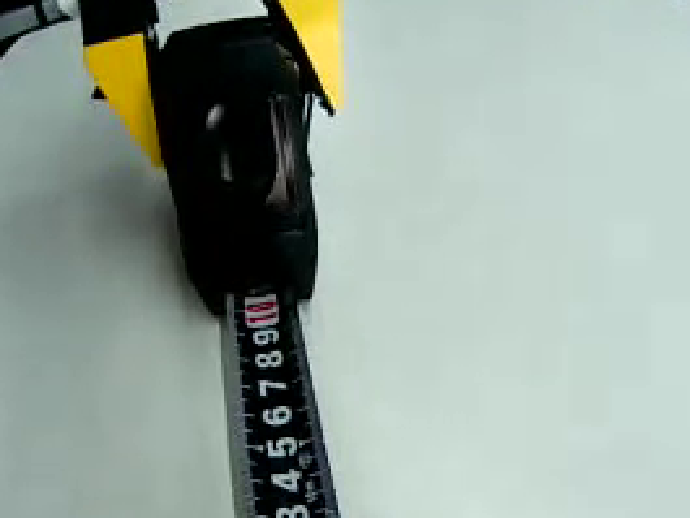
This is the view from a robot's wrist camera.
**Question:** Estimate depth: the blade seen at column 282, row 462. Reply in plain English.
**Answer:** About 0.128 m.

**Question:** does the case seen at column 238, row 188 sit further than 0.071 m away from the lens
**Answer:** yes

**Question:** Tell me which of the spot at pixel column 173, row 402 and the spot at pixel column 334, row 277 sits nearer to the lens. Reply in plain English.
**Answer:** The spot at pixel column 173, row 402, it seems.

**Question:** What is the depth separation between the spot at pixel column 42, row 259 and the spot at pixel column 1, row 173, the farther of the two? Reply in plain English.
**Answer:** Close to 0.065 m.

